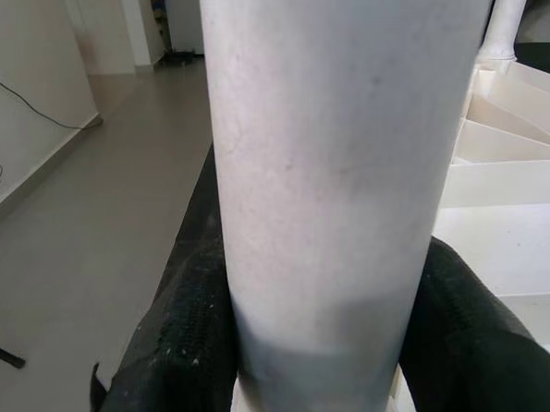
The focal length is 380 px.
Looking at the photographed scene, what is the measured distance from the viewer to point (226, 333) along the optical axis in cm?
6.8

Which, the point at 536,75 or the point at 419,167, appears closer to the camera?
the point at 419,167

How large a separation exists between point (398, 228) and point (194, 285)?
0.037 metres

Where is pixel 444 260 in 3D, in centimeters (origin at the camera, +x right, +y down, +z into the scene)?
(3.3, 1.1, 7.2)

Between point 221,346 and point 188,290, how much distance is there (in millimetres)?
11

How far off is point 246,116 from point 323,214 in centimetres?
1.8

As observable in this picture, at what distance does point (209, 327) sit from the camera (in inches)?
2.42

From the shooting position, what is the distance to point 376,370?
0.231 ft

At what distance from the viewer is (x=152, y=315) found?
0.065m

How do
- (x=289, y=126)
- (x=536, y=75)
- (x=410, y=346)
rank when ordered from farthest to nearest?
1. (x=536, y=75)
2. (x=410, y=346)
3. (x=289, y=126)

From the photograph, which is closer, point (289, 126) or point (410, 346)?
point (289, 126)

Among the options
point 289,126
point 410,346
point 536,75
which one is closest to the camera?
point 289,126

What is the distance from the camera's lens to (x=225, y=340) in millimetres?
66

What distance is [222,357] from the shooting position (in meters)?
0.064

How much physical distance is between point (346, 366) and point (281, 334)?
0.014 meters

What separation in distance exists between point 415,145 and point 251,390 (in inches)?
2.25

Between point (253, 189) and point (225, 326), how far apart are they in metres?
0.027

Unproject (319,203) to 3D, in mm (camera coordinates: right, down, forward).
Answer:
(6, 0, 53)

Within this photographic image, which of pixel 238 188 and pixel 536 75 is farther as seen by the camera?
pixel 536 75

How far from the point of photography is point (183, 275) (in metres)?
0.073

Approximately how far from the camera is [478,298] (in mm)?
63

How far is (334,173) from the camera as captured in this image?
5.1 centimetres

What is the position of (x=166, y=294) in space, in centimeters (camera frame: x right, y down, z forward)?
(-2.0, 1.6, 7.0)
